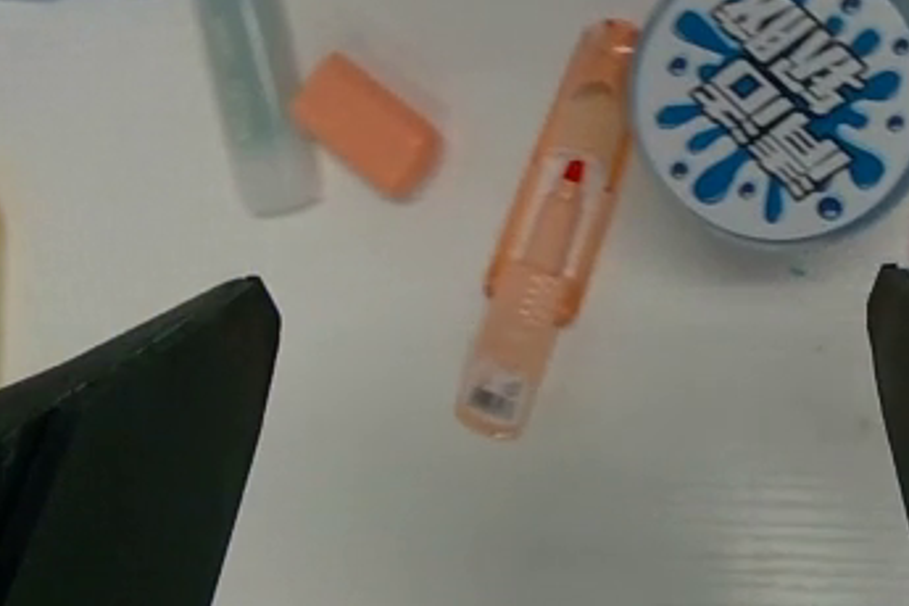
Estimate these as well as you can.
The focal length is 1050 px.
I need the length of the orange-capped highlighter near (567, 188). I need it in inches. About 4.7 inches.
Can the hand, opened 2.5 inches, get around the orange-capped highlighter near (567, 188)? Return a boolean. True
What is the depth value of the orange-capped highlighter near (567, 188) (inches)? About 11.1 inches.
